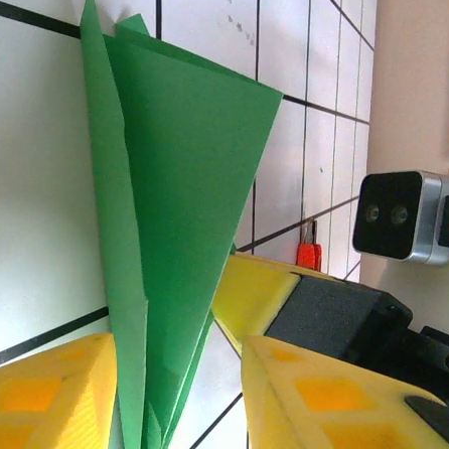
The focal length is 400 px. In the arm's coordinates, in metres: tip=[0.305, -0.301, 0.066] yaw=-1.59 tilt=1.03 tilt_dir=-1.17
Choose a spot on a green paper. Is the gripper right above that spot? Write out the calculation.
Green paper: at (114, 189)
Where the gripper would land: (28, 308)
Gap right in the picture ≈ 0.019 m
Gap up in the picture ≈ 0.037 m
Picture right, in the arm's axes = (cos(yaw), sin(yaw)) = (cos(-1.59), sin(-1.59)) = (-0.019, -1.000)
Picture up, in the arm's axes = (-sin(yaw), cos(yaw)) = (1.000, -0.019)
Move = gap right * picture right + gap up * picture up = 0.019 * (-0.019, -1.000) + 0.037 * (1.000, -0.019) = (0.037, -0.020) m
Target = tip + move = (0.305, -0.301) + (0.037, -0.020) = (0.342, -0.321) m
Length of the move = sqrt(0.037^2 + (-0.020)^2) = 0.042 m
Lined up (within 0.02 m)? 0.042 >= 0.02, so no
